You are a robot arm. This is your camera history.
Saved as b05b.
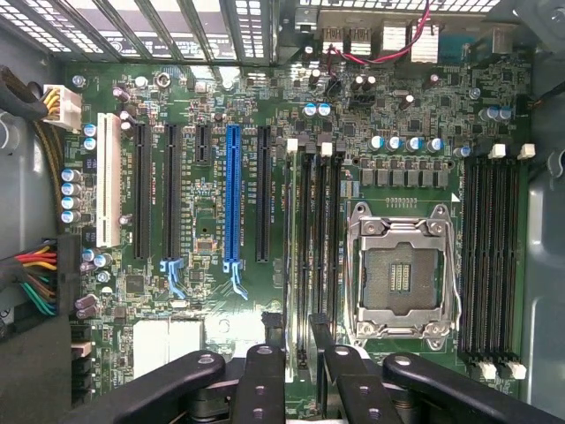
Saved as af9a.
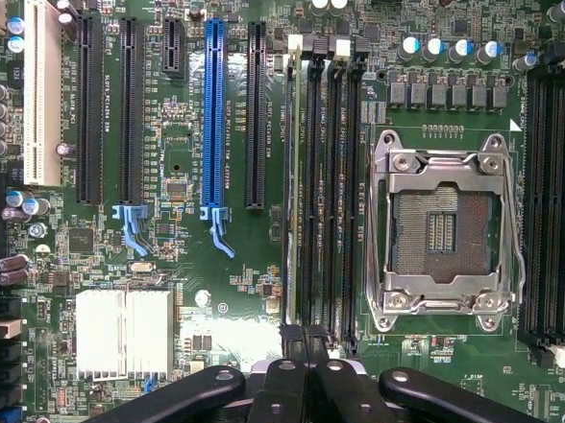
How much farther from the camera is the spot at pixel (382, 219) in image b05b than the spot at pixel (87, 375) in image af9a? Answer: 0.049 m.
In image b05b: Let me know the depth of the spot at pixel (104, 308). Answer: Around 0.239 m.
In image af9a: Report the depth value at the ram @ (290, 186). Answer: Around 0.192 m.
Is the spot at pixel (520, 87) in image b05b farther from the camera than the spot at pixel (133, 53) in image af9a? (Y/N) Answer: Y.
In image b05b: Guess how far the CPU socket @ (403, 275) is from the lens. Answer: Around 0.241 m.
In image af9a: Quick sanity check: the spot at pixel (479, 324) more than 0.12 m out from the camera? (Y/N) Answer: Y.
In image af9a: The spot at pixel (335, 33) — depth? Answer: Around 0.193 m.
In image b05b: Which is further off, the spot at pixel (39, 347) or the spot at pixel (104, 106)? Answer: The spot at pixel (104, 106).
